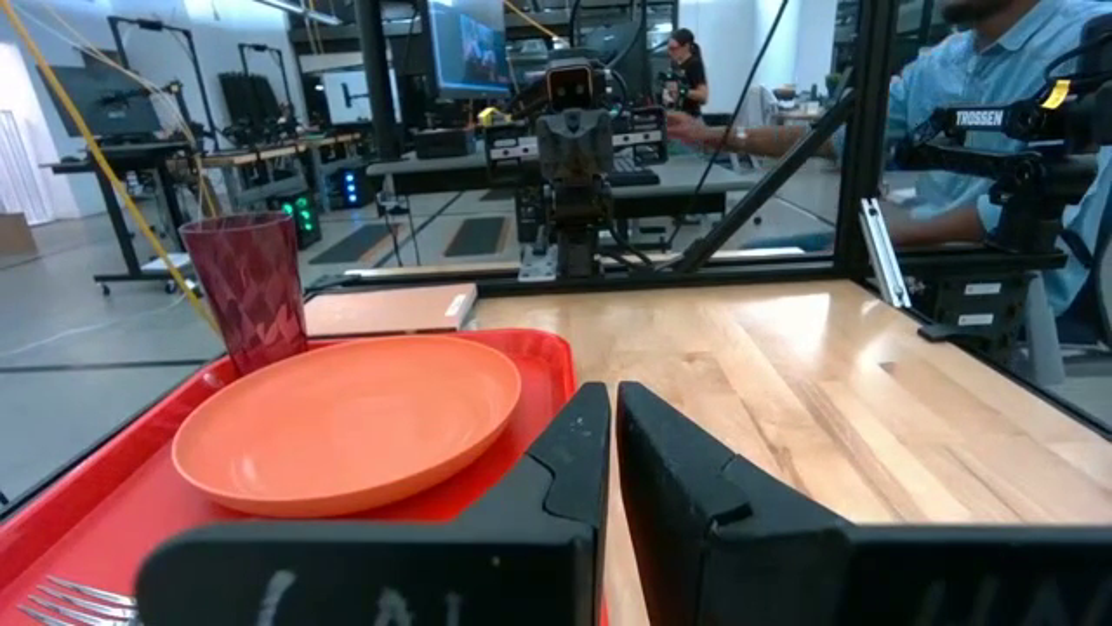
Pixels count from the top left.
Q: What's the overall length of the cup? Use inches.
A: About 5.3 in, I think.
Q: please estimate depth for the plate
Use inches.
A: Maybe 17.9 in.
